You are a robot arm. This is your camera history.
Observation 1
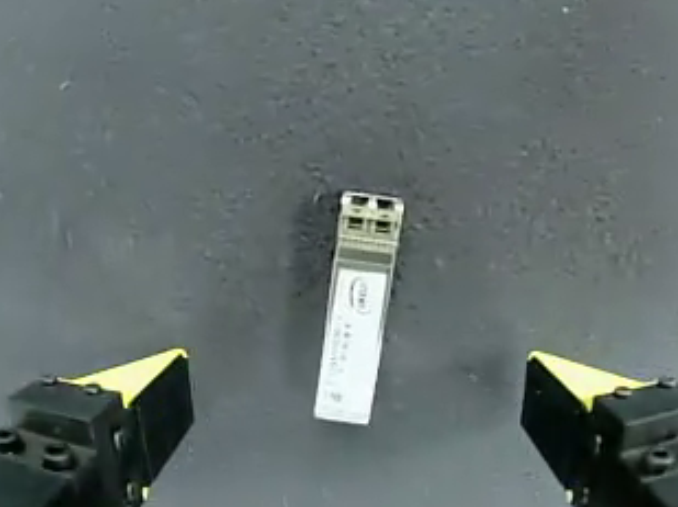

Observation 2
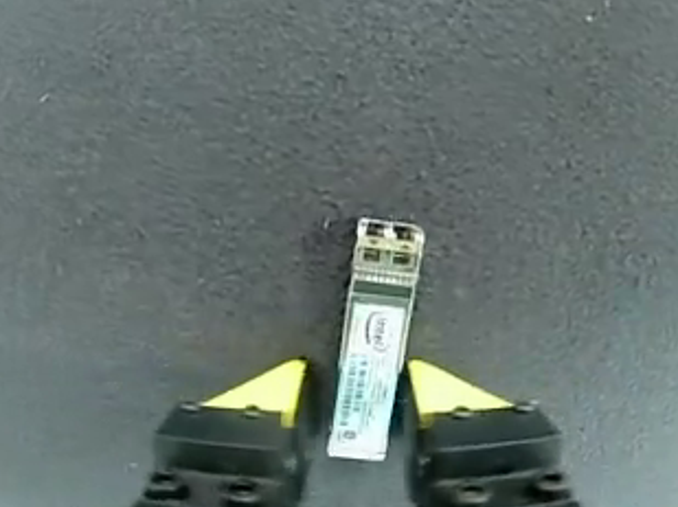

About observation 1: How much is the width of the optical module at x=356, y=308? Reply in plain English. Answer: The optical module at x=356, y=308: about 1.4 cm.
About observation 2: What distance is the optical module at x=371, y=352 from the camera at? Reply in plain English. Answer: 9.4 cm, roughly.
